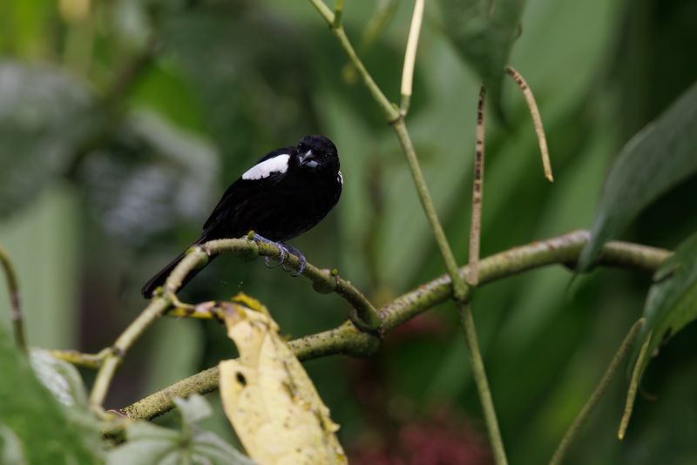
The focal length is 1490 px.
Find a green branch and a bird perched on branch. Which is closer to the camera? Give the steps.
Green branch: pixel (416, 305), depth ≈ 65.3 cm
Bird perched on branch: pixel (274, 200), depth ≈ 74.8 cm
Depths: 65.3 < 74.8
Closer to the camera: green branch
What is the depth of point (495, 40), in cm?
62.3
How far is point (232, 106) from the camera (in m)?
1.00
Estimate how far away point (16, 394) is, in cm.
45.6
